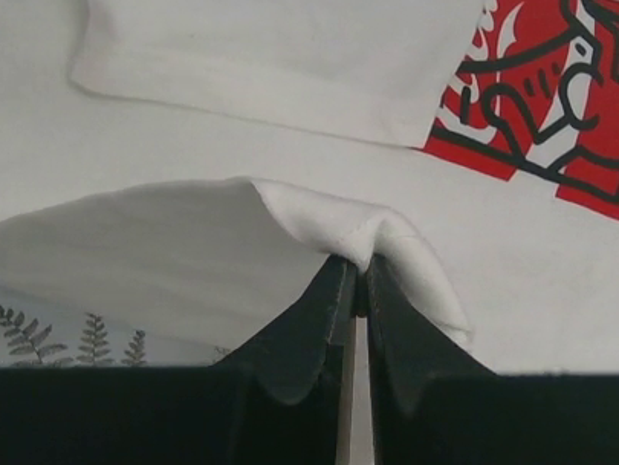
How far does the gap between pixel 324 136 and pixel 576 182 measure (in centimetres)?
17.0

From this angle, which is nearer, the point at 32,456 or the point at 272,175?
the point at 32,456

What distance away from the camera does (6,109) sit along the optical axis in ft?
0.85

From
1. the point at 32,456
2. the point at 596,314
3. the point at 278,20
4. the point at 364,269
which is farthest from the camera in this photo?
the point at 596,314

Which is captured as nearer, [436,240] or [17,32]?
[17,32]

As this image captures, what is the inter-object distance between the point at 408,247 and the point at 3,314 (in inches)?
7.70

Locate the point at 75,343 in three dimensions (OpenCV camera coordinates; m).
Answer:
(-0.100, 0.047, 0.270)

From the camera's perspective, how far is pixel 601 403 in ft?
0.11

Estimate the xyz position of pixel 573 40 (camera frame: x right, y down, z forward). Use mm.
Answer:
(168, -121, 359)

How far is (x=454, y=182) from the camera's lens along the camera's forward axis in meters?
0.33

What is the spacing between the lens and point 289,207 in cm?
14.0

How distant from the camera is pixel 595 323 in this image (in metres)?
0.37

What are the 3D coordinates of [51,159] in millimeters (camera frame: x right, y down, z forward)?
(-110, -31, 264)

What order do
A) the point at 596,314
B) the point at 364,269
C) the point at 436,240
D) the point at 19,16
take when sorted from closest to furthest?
the point at 364,269 < the point at 19,16 < the point at 436,240 < the point at 596,314

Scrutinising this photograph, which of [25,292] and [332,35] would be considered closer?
[25,292]

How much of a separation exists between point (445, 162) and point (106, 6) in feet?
0.61

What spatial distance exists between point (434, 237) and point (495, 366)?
0.281 ft

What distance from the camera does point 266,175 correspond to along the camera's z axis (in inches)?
11.65

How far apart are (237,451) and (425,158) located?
30.4 centimetres

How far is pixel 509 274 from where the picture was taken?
1.133 feet

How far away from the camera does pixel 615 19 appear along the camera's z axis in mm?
371

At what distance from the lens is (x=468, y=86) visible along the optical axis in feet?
1.09

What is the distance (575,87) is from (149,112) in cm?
25.7
